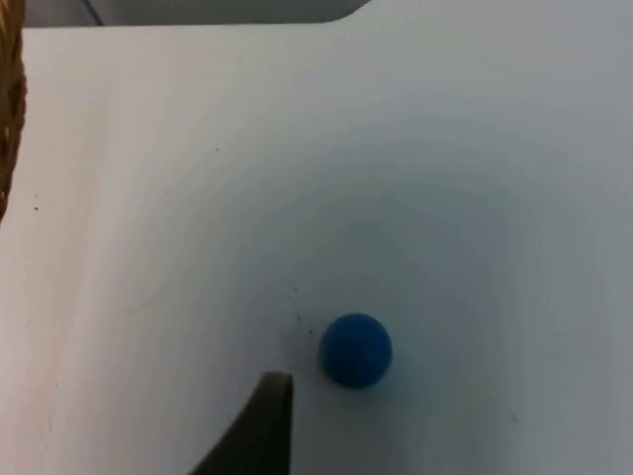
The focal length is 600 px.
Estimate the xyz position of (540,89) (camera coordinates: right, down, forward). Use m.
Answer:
(0.155, -0.114, 0.419)

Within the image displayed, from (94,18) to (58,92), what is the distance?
88 mm

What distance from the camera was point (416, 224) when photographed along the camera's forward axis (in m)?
0.392

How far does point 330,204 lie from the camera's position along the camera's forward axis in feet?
1.330

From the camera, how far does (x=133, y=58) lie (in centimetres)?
47.2

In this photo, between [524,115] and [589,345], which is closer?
[589,345]

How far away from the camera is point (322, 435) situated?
35.0 centimetres

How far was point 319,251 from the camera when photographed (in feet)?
1.290

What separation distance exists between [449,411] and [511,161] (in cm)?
16.9

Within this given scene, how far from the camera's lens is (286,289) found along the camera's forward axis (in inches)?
15.22

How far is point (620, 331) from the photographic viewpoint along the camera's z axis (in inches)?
13.87

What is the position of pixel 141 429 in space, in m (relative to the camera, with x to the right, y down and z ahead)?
(-0.104, 0.105, 0.364)

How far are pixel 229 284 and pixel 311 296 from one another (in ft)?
0.178

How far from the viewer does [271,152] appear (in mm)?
426

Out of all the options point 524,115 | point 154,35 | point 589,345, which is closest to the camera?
point 589,345

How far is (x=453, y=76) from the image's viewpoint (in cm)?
43.1

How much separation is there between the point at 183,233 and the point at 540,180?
0.238 meters

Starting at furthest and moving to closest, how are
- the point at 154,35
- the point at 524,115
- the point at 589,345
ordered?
1. the point at 154,35
2. the point at 524,115
3. the point at 589,345

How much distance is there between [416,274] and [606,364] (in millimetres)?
118

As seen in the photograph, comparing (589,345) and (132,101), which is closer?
(589,345)

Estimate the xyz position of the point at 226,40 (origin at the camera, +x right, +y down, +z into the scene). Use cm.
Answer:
(-6.8, -16.6, 46.8)

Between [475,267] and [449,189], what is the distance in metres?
0.057

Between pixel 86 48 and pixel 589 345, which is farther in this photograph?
pixel 86 48
